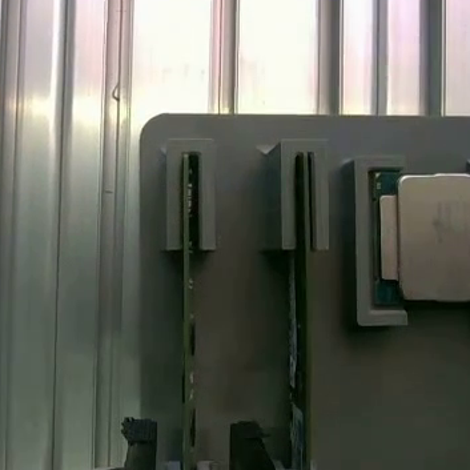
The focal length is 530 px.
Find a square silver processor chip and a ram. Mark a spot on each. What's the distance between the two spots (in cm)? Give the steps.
Square silver processor chip: at (450, 237), depth ≈ 17.5 cm
Ram: at (188, 342), depth ≈ 17.0 cm
Offset across the image ≈ 9.5 cm
Depth offset = 17.5 - 17.0 = 0.5 cm
Straight-line distance = √(offset across the image² + depth offset²) = √(9.5² + 0.5²) = 9.5 cm
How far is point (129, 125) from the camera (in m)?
0.194
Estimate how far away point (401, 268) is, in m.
0.175
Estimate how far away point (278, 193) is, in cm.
16.9
